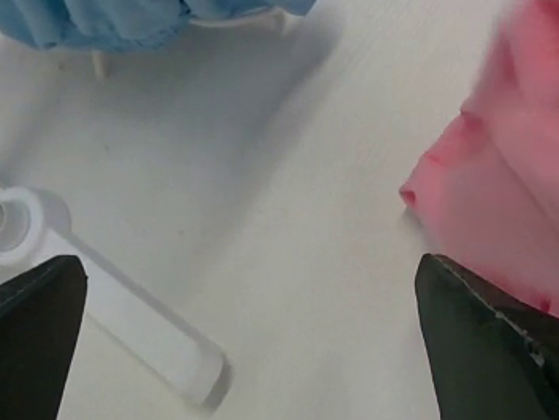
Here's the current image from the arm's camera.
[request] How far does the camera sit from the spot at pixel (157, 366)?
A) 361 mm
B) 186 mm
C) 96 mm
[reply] A)
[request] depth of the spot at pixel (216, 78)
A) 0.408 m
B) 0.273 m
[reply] A)
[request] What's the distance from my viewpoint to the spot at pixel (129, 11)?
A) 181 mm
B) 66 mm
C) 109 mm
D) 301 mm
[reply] D)
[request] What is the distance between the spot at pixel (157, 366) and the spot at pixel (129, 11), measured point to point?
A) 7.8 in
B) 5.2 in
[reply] A)
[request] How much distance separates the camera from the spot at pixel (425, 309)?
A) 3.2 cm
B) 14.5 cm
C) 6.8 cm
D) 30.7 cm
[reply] B)
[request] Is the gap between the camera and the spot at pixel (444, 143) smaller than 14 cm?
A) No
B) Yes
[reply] A)
